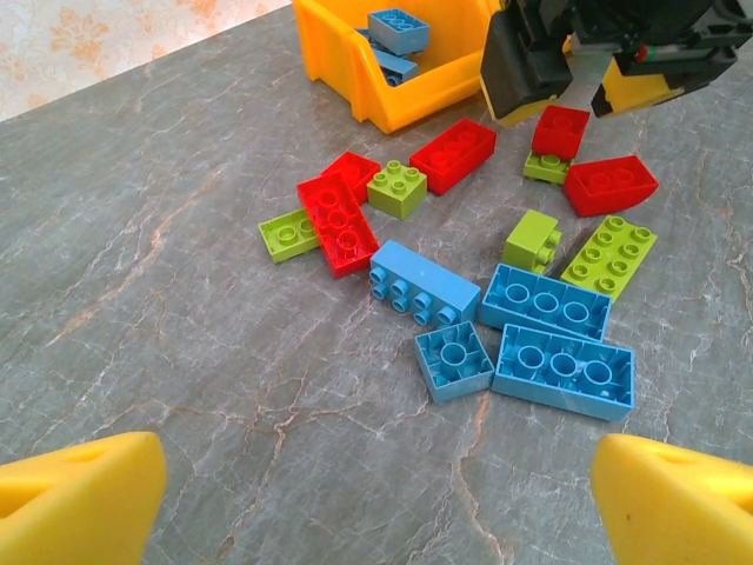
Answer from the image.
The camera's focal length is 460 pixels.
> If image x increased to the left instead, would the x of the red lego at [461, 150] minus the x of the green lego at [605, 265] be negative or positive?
Positive
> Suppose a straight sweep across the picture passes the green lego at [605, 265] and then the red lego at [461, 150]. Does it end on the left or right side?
Left
